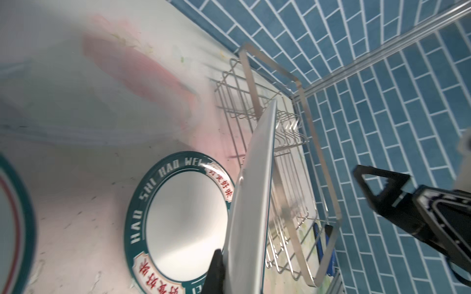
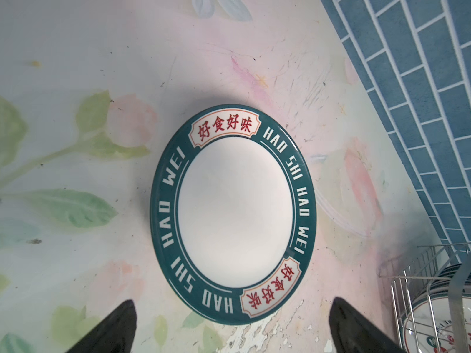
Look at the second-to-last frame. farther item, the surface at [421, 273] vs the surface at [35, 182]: The surface at [421, 273].
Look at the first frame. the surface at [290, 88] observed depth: 75 cm.
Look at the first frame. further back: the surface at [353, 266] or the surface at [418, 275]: The surface at [353, 266].
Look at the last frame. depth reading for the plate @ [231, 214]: 22 cm.
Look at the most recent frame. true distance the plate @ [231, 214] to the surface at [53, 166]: 16 cm.
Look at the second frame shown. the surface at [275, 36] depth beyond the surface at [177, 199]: 12 cm.
